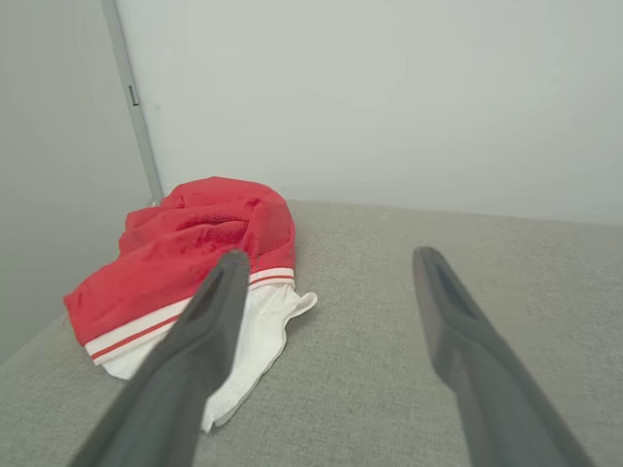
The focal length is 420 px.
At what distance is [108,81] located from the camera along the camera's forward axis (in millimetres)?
738

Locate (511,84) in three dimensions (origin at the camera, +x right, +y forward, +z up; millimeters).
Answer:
(290, 575, 218)

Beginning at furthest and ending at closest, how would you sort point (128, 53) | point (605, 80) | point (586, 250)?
point (128, 53)
point (605, 80)
point (586, 250)

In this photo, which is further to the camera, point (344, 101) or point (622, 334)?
point (344, 101)

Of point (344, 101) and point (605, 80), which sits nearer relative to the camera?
point (605, 80)

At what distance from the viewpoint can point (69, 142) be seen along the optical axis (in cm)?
68.4

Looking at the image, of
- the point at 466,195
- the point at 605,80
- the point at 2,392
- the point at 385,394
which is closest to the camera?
the point at 385,394

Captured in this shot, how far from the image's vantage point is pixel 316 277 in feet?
1.244

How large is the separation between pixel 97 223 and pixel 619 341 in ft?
2.516

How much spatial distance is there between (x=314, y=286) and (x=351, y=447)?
0.154 meters

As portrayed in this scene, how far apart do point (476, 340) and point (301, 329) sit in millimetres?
255

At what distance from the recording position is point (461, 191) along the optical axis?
0.672 metres

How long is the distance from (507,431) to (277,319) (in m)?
0.261

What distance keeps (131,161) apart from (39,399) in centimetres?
60.0

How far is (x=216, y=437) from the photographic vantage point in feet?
0.806

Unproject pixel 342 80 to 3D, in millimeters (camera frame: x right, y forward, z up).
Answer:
(49, 662, 246)

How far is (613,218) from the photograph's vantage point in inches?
23.74

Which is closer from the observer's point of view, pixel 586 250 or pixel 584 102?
pixel 586 250

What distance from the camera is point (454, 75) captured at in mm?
598

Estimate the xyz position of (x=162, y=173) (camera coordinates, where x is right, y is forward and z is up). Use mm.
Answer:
(-305, 879, 125)

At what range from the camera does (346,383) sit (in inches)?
10.55

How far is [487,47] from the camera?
0.566 meters

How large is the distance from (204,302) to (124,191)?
31.04 inches
